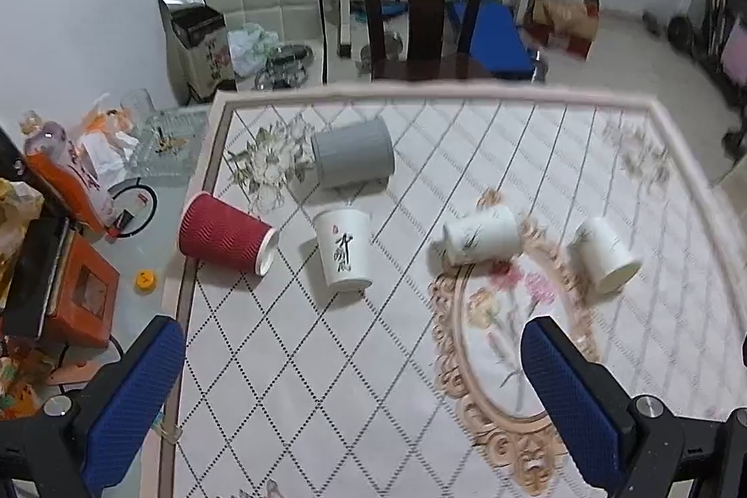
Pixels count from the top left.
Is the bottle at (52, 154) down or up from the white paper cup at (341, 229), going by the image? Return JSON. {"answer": "up"}
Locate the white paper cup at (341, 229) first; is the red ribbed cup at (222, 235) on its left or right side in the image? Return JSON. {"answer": "left"}
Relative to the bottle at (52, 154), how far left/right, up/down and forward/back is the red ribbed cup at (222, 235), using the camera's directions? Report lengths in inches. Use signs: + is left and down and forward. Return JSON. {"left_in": -9.2, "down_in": 4.0, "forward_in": 1.7}
